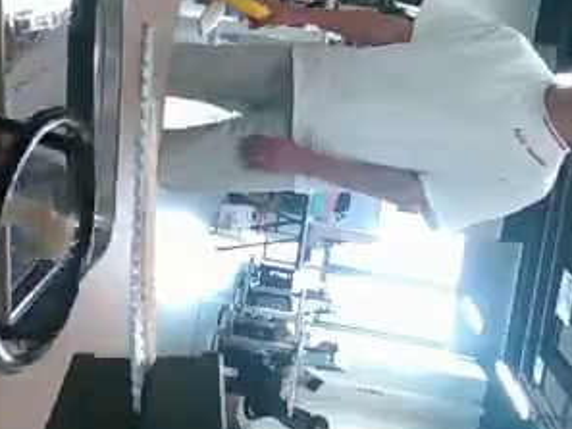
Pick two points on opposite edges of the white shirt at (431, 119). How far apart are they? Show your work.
Real span ≈ 52.1 cm
Endpoints: (331, 155), (551, 78)
Span in the image = √((551 − 331)² + (155 − 78)²) = 233 px
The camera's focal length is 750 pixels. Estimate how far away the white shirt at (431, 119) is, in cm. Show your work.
Distance from the camera = focal length × real span ÷ span in the image = 750 × 52.1 ÷ 233 = 167.7 cm
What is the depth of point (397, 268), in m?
6.354
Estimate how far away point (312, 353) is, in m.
6.547
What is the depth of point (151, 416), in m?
0.122
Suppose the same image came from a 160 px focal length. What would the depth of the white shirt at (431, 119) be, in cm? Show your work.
Distance from the camera = focal length × real span ÷ span in the image = 160 × 52.1 ÷ 233 = 35.8 cm
